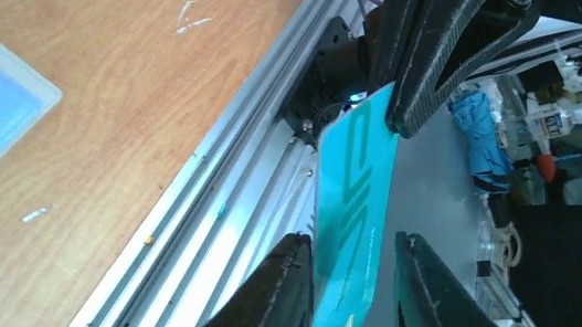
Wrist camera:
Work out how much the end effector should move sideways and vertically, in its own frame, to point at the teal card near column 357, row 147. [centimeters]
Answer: right: 0.1 / up: 2.1
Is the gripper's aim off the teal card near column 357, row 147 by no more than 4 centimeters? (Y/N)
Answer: Y
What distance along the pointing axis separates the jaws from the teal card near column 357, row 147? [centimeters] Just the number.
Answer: 1.2
